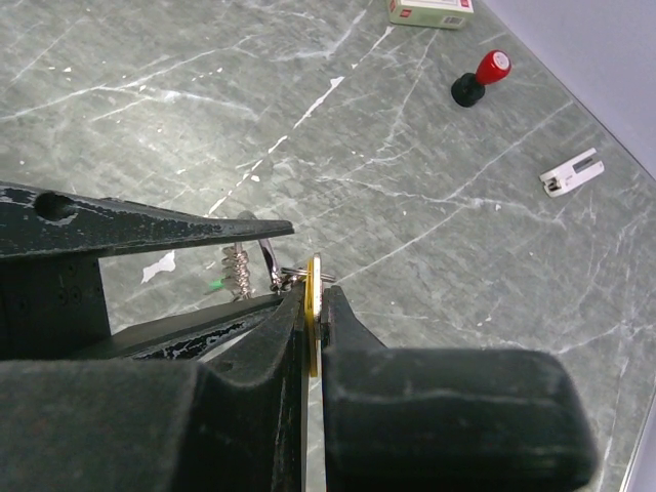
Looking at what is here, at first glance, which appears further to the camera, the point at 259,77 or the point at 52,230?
the point at 259,77

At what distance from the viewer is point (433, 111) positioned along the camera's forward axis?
526mm

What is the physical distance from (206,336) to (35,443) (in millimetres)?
102

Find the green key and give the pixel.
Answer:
(217, 284)

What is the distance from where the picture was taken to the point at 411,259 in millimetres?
469

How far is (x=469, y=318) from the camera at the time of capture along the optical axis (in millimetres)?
479

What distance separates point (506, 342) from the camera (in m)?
0.491

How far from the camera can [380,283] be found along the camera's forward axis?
45.0cm

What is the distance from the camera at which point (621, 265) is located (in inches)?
22.99

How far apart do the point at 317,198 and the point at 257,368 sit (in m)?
0.375

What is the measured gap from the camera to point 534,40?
2.022ft

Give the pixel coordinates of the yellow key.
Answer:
(314, 269)

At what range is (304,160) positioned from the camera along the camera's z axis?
1.478ft

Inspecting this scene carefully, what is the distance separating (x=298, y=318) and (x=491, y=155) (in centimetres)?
50.1

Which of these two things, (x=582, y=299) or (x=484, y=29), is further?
(x=484, y=29)

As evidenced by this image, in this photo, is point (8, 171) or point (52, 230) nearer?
point (52, 230)

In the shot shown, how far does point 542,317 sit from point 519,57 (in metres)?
0.385

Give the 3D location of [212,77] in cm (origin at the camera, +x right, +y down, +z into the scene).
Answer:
(-13.3, -17.9, 43.4)

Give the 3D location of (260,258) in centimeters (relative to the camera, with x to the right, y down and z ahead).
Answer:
(-7.6, 1.6, 41.1)
